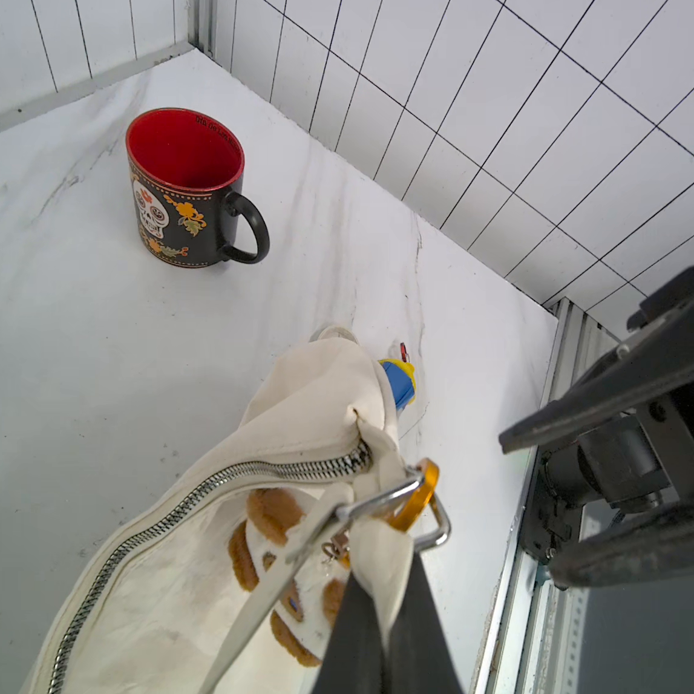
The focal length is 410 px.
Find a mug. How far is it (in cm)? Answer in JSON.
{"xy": [187, 158], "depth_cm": 42.1}
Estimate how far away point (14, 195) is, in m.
0.408
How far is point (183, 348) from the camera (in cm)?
40.4
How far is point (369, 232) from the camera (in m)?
0.574
